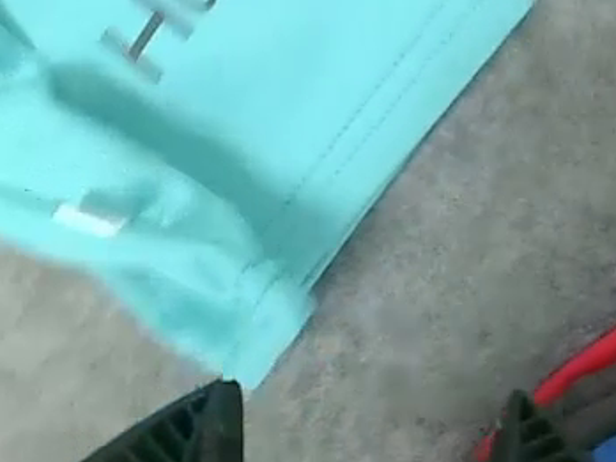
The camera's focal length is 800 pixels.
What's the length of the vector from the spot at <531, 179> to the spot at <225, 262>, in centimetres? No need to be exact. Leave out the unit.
9
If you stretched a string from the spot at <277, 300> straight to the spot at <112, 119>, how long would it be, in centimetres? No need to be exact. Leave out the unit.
7
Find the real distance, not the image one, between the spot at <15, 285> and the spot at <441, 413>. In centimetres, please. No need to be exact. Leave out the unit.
14
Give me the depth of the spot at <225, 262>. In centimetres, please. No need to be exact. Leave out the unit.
22
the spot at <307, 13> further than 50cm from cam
No.
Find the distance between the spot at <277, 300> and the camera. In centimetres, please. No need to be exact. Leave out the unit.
22
